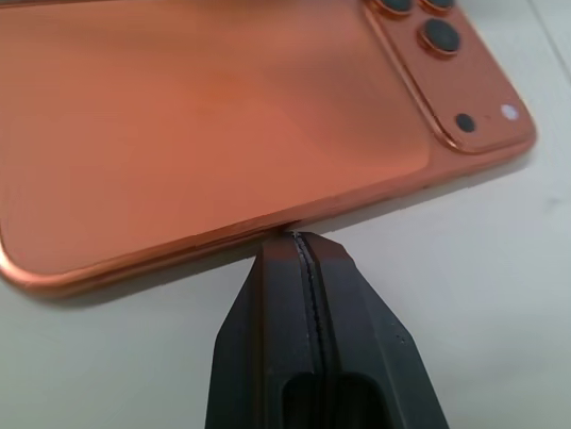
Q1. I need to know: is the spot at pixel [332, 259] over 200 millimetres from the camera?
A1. no

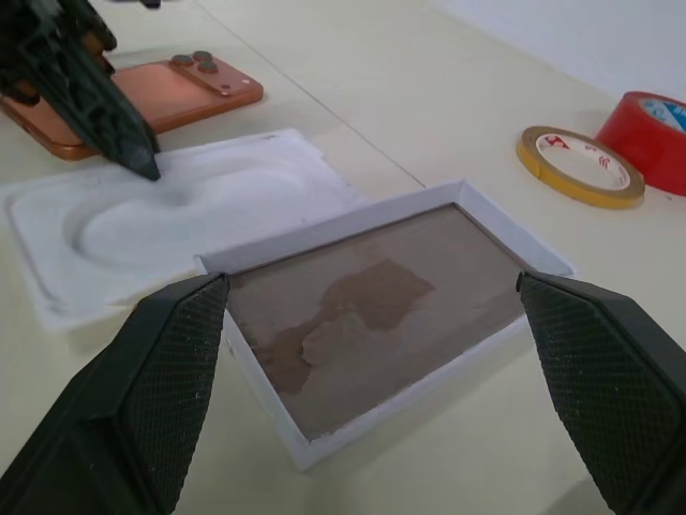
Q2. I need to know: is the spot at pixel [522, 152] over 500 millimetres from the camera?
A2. no

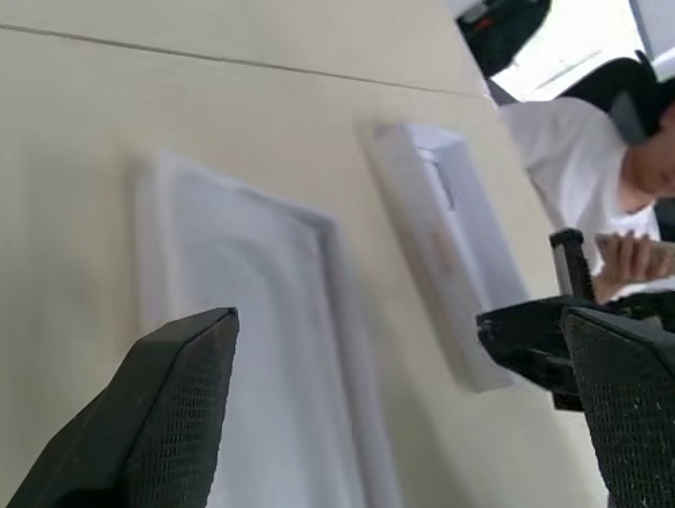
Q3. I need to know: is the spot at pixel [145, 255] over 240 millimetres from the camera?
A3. no

